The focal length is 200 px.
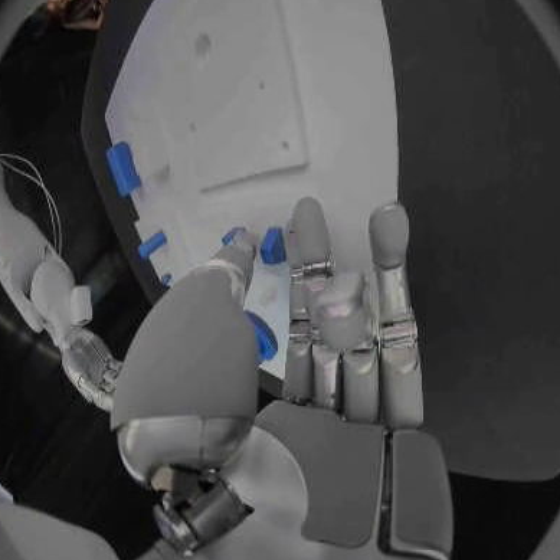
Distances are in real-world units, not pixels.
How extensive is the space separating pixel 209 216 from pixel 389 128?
0.156 metres

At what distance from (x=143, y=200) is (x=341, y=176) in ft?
0.948

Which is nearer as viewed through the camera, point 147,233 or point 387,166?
point 387,166

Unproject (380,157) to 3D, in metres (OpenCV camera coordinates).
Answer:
(0.053, -0.052, 0.088)

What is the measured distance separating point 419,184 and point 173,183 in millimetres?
219

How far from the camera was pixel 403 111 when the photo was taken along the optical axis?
0.236ft

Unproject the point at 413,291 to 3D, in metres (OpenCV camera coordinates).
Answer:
(0.090, 0.005, 0.114)

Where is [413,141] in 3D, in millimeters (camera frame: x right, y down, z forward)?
(67, -57, 76)

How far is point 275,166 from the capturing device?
11.3 centimetres

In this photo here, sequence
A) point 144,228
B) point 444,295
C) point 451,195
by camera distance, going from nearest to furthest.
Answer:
point 451,195, point 444,295, point 144,228

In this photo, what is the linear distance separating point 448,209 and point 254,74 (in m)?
0.124

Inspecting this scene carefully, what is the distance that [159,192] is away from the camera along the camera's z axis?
8.33 inches

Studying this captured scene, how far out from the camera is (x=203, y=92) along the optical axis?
11.1 cm

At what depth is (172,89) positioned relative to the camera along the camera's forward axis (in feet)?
0.406

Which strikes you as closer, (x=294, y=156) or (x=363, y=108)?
(x=363, y=108)

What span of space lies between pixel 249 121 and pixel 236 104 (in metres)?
0.014

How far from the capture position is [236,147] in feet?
0.393

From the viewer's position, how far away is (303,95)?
9.2cm

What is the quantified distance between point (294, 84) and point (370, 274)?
0.104 m

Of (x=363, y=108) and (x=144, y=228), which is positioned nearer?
(x=363, y=108)

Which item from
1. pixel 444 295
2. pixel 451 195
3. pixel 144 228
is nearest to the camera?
pixel 451 195

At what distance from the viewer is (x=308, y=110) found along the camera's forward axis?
94 millimetres

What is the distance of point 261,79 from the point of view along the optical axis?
90 mm
